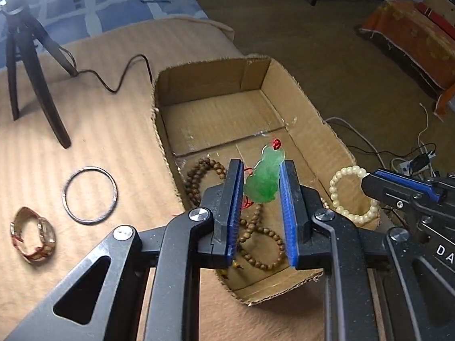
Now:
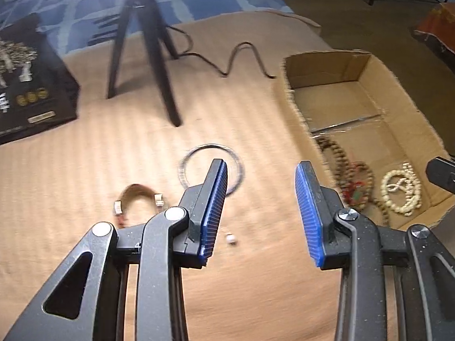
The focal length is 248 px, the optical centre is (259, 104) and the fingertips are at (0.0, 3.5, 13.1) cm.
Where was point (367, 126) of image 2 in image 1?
[265, 141]
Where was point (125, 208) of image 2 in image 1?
[20, 229]
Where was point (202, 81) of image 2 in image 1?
[92, 99]
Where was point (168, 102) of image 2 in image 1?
[55, 124]
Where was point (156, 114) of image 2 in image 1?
[49, 135]
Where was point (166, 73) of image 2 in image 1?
[51, 96]
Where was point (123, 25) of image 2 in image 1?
[11, 51]
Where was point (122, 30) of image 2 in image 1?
[11, 55]
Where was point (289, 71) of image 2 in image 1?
[164, 85]
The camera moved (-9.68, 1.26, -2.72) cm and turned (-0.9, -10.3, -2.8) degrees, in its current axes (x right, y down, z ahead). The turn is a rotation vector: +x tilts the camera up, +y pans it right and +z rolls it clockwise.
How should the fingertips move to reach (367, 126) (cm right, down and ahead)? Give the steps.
In image 1: (265, 141)
Lens distortion: too large to triangulate
Depth: about 34.1 cm
Right of the camera: about 16.0 cm
Down from the camera: about 3.2 cm
Offset = (right, down, depth) - fingertips = (16.0, 3.2, 34.1) - (0.0, 3.5, 13.1) = (16.0, -0.3, 21.0) cm
Between the fingers? no
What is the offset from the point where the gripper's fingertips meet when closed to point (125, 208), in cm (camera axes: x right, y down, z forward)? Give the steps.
In image 1: (20, 229)
Lens distortion: too large to triangulate
Depth: about 21.9 cm
Right of the camera: about -14.3 cm
Down from the camera: about 11.1 cm
Offset = (right, down, depth) - fingertips = (-14.3, 11.1, 21.9) - (0.0, 3.5, 13.1) = (-14.3, 7.6, 8.8) cm
Between the fingers? no
